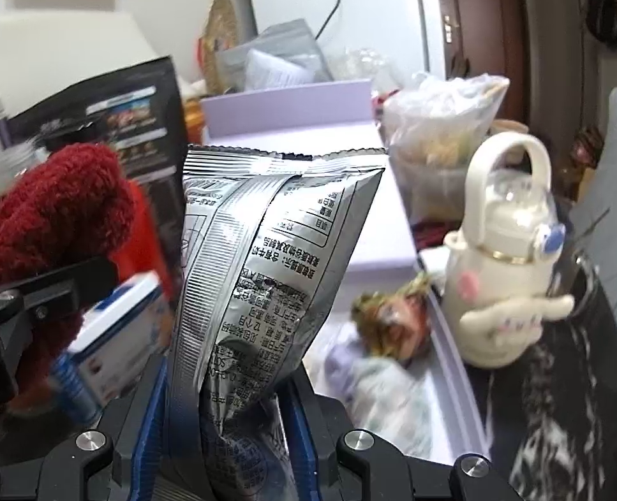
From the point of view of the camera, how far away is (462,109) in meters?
0.445

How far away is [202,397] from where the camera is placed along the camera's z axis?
8.7 centimetres

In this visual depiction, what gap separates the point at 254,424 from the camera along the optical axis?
96mm

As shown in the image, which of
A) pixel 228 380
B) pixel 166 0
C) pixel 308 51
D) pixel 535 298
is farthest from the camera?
pixel 166 0

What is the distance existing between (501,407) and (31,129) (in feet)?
1.904

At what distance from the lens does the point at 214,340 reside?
0.286ft

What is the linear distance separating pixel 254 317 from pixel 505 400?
304 millimetres

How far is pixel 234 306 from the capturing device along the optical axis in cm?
8.8

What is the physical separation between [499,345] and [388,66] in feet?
2.069

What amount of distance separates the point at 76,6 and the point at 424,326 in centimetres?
68.7

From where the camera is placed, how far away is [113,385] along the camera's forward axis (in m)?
0.318

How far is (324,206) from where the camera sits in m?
0.095

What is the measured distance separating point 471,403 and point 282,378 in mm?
204

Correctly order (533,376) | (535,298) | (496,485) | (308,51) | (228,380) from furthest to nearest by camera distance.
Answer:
(308,51)
(533,376)
(535,298)
(228,380)
(496,485)

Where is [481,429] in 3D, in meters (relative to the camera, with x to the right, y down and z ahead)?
(0.118, 0.112, 0.220)

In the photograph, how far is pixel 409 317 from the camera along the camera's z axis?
297mm

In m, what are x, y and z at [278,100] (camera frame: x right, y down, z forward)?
(-0.032, -0.192, 0.477)

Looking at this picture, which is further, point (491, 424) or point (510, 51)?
point (510, 51)

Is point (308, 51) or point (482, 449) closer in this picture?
point (482, 449)

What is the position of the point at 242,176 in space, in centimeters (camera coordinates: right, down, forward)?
(-1.8, -2.1, 10.7)

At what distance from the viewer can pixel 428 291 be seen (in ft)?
1.133
